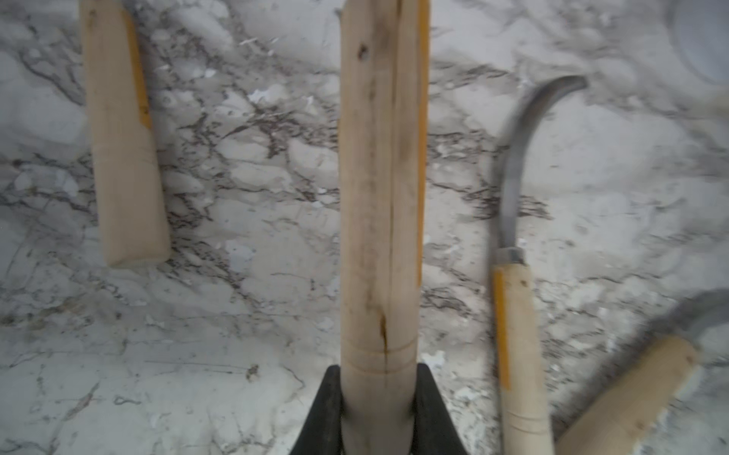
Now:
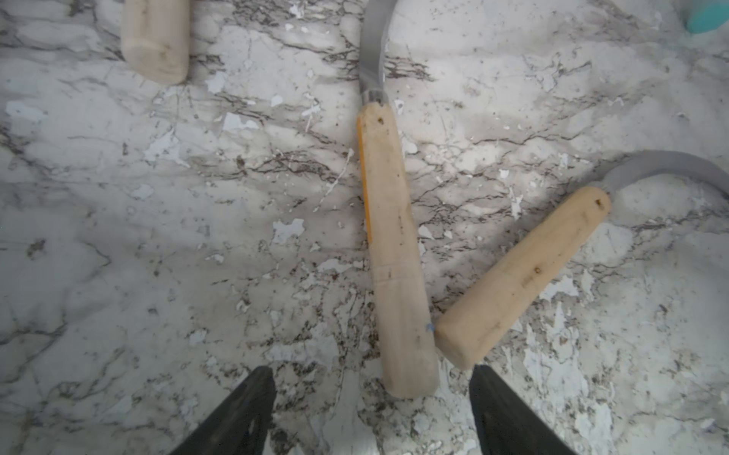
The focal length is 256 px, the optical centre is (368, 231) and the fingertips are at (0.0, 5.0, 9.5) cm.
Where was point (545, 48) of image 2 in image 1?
[646, 185]
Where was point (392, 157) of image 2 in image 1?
[532, 317]
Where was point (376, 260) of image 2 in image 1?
[513, 407]
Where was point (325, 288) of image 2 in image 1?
[459, 413]
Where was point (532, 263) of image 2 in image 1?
[635, 417]
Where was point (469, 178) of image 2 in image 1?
[575, 315]
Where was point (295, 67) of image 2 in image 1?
[441, 206]
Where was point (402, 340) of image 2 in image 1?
out of view
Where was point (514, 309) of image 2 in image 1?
out of view
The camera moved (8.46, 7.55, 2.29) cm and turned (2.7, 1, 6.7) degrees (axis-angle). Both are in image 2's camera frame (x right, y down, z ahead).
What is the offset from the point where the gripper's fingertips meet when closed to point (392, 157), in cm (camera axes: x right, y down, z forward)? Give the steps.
In image 1: (532, 317)
Lens distortion: small
Without the rotation = (532, 317) rotated by (-2.7, -1, -6.7) degrees = (538, 310)
Parallax in y = 310 - 157 = 153 px
Pixels from centre = 310 - 231 = 79 px
Depth = (focal length * move down - pixels from centre * move ahead) / parallax = (256 * 7.55 - 79 * 2.29) / 153 = (1932.8 - 180.91) / 153 = 1751.89 / 153 = 11.5 cm
Right of the camera ~ 1.1 cm
Down from the camera ~ -3.1 cm
Offset = (right, down, depth) - fingertips = (1.1, -3.1, 11.5) - (0.0, 5.0, 9.5) = (1.1, -8.1, 2.0) cm
Between the fingers? no
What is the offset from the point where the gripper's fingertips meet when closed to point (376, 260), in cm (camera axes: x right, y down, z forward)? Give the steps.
In image 1: (513, 407)
Lens distortion: small
Without the rotation = (513, 407) rotated by (-2.7, -1, -6.7) degrees = (532, 405)
Parallax in x = 532 - 376 = 156 px
Pixels from centre = 532 - 368 = 164 px
Depth = (focal length * move right - pixels from centre * move ahead) / parallax = (256 * 8.46 - 164 * 2.29) / 156 = (2165.76 - 375.56) / 156 = 1790.2 / 156 = 11.5 cm
Right of the camera = (x - centre x) * depth / focal length = (376 - 368) * 11.5 / 256 = 0.4 cm
Down from the camera = (y - centre y) * depth / focal length = (260 - 231) * 11.5 / 256 = 1.3 cm
Offset = (right, down, depth) - fingertips = (0.4, 1.3, 11.5) - (0.0, 5.0, 9.5) = (0.4, -3.7, 2.0) cm
Between the fingers? no
